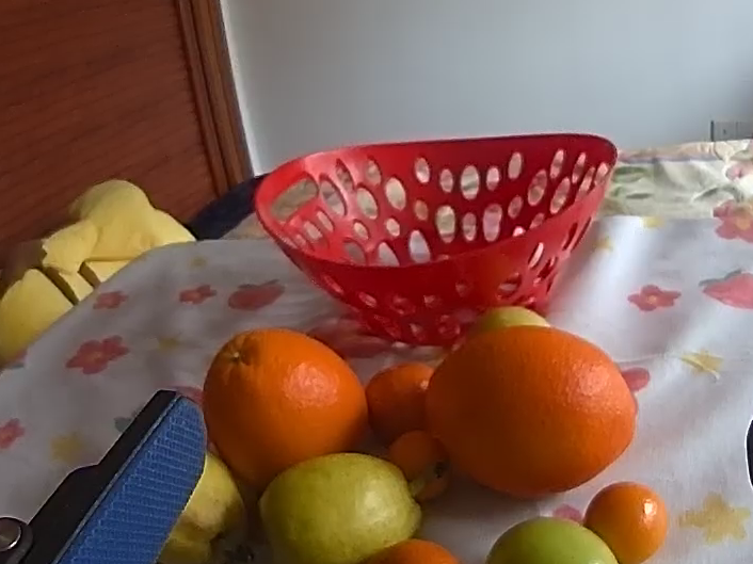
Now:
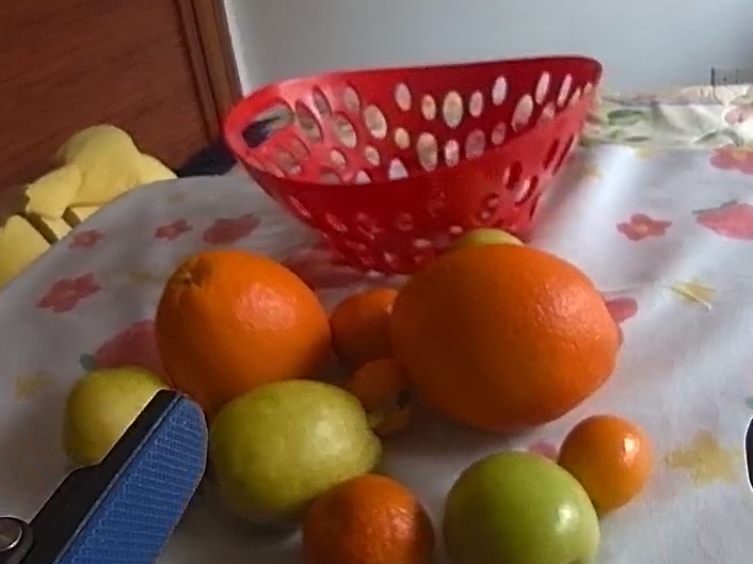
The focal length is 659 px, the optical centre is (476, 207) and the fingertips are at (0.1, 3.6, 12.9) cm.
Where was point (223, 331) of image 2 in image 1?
[271, 408]
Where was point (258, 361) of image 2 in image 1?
[304, 436]
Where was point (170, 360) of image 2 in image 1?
[217, 434]
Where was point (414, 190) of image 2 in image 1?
[441, 271]
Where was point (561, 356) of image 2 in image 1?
[587, 433]
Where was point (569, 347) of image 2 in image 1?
[593, 423]
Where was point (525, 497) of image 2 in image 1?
[557, 557]
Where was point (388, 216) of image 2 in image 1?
[416, 294]
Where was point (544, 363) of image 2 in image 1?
[571, 439]
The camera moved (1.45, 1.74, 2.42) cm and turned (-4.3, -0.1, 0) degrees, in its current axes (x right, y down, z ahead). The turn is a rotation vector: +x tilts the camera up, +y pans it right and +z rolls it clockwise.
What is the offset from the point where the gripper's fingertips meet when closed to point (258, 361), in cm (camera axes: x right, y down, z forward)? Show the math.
In image 1: (304, 436)
Lens distortion: large, but it has little effect on this depth
Without the rotation = (304, 436) rotated by (4.3, 0.1, 0) degrees = (309, 382)
Parallax in x = 309 − 258 = 51 px
Pixels from centre = 309 − 476 = -167 px
Depth = (focal length × move right − pixels from centre × move ahead) ÷ parallax = (659 × 1.45 − (-167) × 2.42) ÷ 51 = (955.55 − (-404.14)) ÷ 51 = 1359.69 ÷ 51 = 26.7 cm
Right of the camera ≈ -9.4 cm
Down from the camera ≈ 6.6 cm
Offset = (right, down, depth) − fingertips = (-9.4, 6.6, 26.7) − (0.1, 3.6, 12.9) = (-9.5, 3.0, 13.8) cm
Between the fingers? no
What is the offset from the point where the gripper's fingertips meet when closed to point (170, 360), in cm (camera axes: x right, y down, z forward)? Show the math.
In image 1: (217, 434)
Lens distortion: too large to triangulate
Estimated depth ≈ 26.1 cm
Right of the camera ≈ -13.4 cm
Down from the camera ≈ 6.7 cm
Offset = (right, down, depth) − fingertips = (-13.4, 6.7, 26.1) − (0.1, 3.6, 12.9) = (-13.5, 3.1, 13.2) cm
Between the fingers? no
